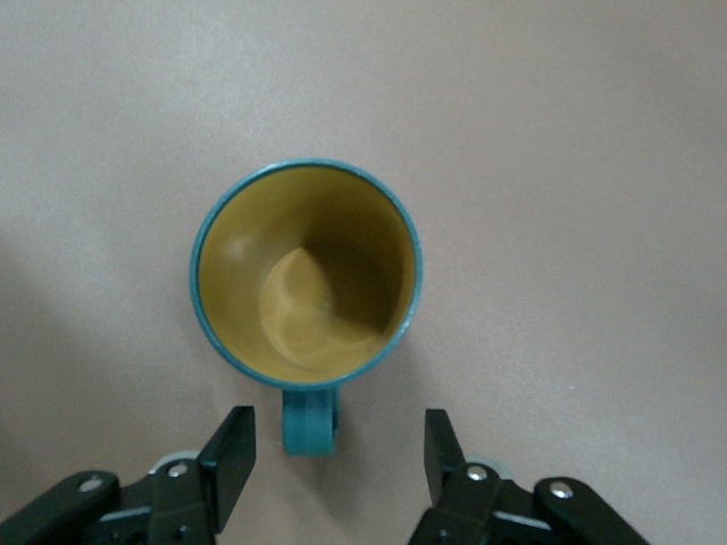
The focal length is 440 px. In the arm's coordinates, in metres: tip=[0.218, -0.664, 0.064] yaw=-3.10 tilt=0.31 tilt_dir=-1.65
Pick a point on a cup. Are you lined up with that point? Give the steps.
Cup: at (307, 266)
Going straight down, the gripper lands at: (339, 443)
Gap right in the image ≈ -0.019 m
Gap up in the image ≈ 0.085 m
Image right, in the arm's axes = (cos(yaw), sin(yaw)) = (cos(-3.10), sin(-3.10)) = (-0.999, -0.042)
Image up, in the arm's axes = (-sin(yaw), cos(yaw)) = (0.042, -0.999)
Move = gap right · image right + gap up · image up = -0.019 · (-0.999, -0.042) + 0.085 · (0.042, -0.999) = (0.023, -0.084) m
New position = tip + move = (0.218, -0.664) + (0.023, -0.084) = (0.241, -0.748) m
Distance to move = √(0.023² + (-0.084)²) = 0.087 m
Lined up (within 0.02 m)? 0.087 ≥ 0.02, so no
